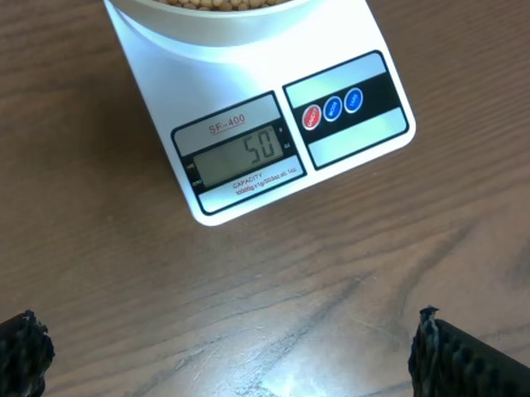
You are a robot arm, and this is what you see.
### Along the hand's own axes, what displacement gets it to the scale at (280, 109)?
1.1 in right, 0.7 in up, 6.6 in forward

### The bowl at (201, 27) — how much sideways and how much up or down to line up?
0.5 in left, 2.6 in up

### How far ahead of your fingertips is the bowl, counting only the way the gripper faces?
Approximately 4.3 in

